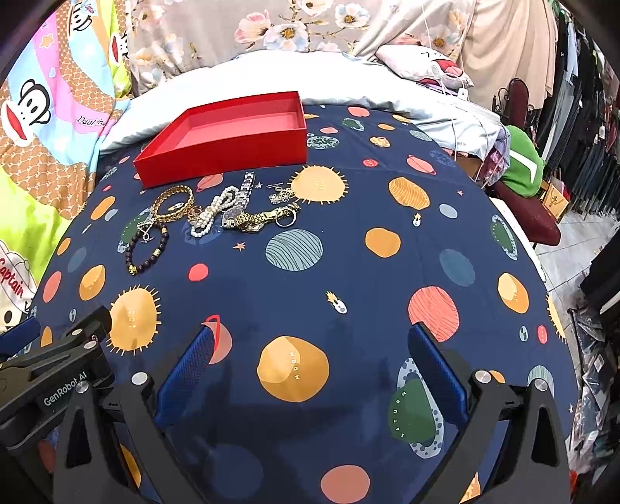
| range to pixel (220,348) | 16 centimeters |
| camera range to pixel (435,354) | 8 centimeters |
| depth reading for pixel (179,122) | 36 centimeters |
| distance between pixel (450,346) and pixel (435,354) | 9 centimeters |
